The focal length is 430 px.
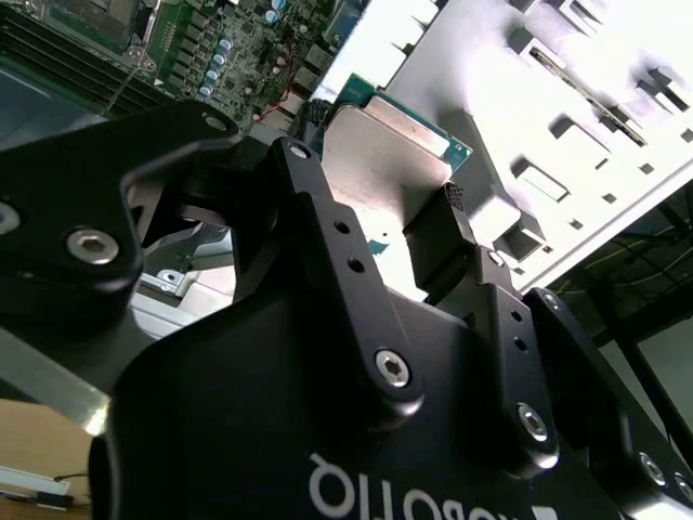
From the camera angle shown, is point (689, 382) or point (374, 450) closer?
point (374, 450)

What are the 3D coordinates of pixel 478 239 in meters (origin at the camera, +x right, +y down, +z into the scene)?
(0.086, -0.012, 0.277)

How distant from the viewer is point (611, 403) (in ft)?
0.33

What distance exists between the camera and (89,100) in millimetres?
350

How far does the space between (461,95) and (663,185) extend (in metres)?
0.23

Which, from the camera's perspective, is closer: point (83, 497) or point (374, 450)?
point (374, 450)

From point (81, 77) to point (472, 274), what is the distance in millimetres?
359

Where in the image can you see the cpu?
(378, 146)

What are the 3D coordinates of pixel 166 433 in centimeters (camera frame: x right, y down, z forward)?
(-2.2, 2.2, 5.4)

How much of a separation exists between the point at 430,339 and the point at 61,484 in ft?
5.17

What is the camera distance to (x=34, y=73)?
1.102 feet

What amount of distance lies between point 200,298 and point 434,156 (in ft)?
0.67

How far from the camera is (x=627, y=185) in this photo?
1.370 feet

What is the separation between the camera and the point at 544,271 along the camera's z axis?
0.49 metres

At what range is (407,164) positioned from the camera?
155 mm

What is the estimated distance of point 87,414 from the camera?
62mm

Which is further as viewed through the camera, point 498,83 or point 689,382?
point 689,382

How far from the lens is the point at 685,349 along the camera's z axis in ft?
4.12
